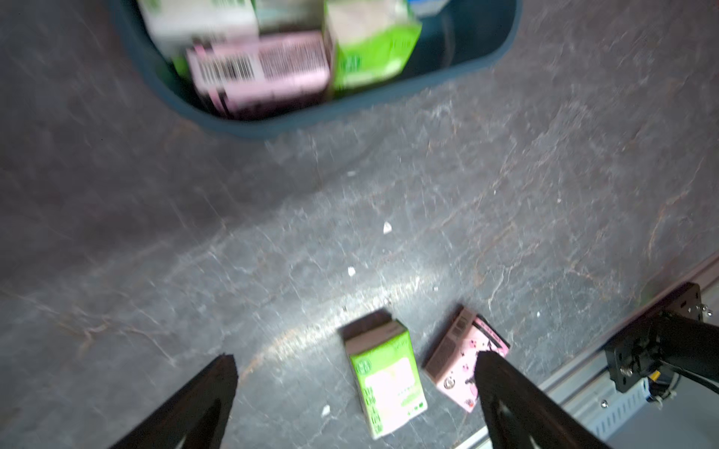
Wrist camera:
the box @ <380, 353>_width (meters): 0.051
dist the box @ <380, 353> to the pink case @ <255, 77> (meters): 0.198
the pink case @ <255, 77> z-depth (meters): 0.138
